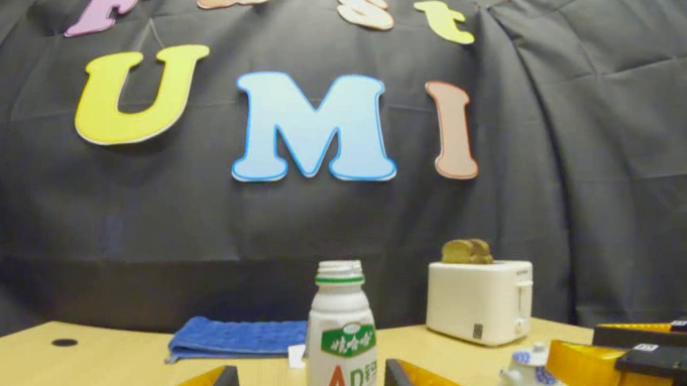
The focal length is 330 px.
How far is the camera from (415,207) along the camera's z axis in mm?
538

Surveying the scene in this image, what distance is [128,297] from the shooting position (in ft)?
1.300

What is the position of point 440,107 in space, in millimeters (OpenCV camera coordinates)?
(189, -190, 588)

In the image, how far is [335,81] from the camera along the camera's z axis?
534mm

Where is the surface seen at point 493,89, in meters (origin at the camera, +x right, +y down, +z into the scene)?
(0.330, -0.261, 0.617)

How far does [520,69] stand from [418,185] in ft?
1.411

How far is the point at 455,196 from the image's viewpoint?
562 mm

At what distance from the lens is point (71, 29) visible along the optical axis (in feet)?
1.385

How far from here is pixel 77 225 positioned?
39.6 cm

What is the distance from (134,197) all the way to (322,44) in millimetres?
443

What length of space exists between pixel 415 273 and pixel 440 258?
0.184ft

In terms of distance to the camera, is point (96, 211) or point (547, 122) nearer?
point (96, 211)

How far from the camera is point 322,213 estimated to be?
1.626ft

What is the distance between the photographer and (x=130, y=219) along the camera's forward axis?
421mm

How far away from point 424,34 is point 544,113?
12.50 inches

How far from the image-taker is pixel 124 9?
1.507ft

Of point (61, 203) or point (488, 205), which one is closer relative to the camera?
point (61, 203)

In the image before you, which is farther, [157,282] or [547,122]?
[547,122]

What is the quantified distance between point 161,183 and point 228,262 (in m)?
0.175

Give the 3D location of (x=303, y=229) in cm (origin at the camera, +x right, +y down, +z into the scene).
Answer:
(-6.1, 6.3, 48.5)

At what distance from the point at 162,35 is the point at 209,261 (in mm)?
482
